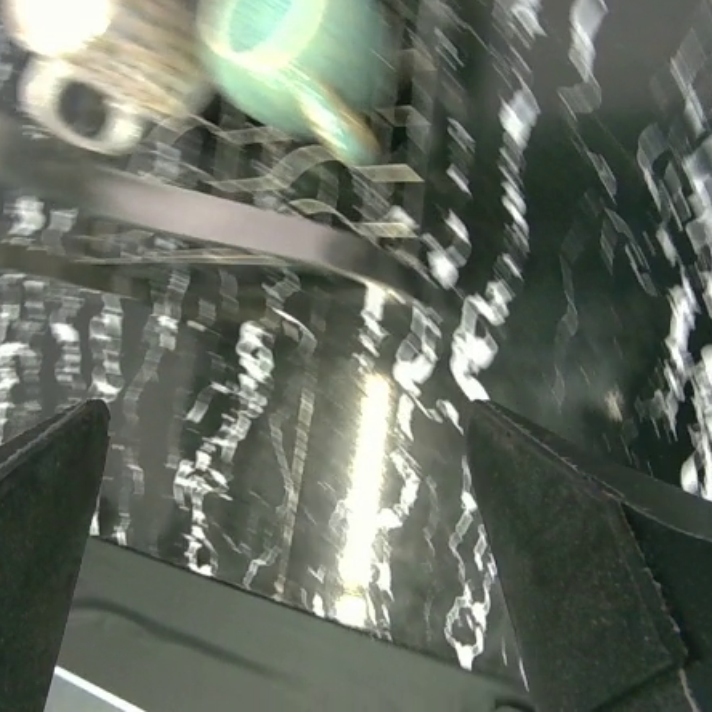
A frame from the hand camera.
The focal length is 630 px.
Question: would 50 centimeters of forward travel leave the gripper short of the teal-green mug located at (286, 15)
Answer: No.

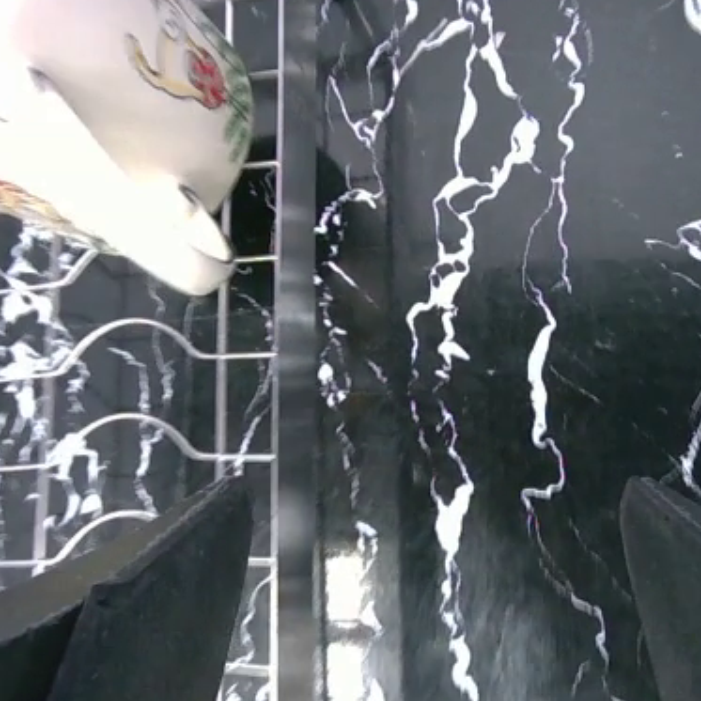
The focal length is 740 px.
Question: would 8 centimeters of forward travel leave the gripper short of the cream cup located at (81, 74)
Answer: Yes.

